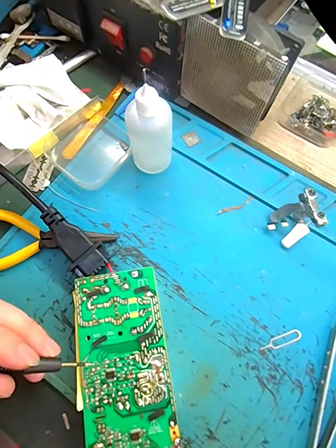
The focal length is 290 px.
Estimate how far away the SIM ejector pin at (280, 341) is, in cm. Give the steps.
Edge pixels: (259, 350), (301, 333)
Real size ≈ 3.3 cm
Apparent size = √((301 - 259)² + (350 - 333)²) = 45 px
Distance = focal length · real size / apparent size = 290 · 3.3 / 45 = 21.3 cm
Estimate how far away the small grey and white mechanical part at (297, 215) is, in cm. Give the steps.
Edge pixels: (268, 230), (316, 195)
Real size ≈ 5.0 cm
Apparent size = √((316 - 268)² + (230 - 195)²) = 59 px
Distance = focal length · real size / apparent size = 290 · 5.0 / 59 = 24.6 cm
